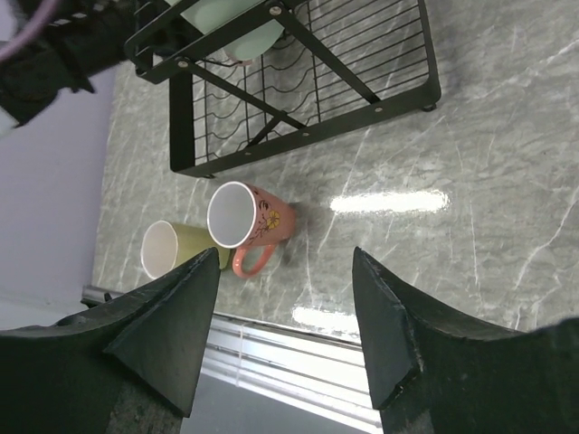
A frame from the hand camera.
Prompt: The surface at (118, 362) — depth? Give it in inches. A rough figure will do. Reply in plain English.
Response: Roughly 3 inches from the viewpoint.

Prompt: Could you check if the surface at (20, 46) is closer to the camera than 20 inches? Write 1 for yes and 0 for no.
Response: 1

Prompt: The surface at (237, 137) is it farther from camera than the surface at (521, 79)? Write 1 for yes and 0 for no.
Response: 1

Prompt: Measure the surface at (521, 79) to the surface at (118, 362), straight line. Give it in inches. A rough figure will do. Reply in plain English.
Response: About 17 inches, straight-line.

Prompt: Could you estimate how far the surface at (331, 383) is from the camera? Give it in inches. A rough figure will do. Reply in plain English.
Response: Around 17 inches.

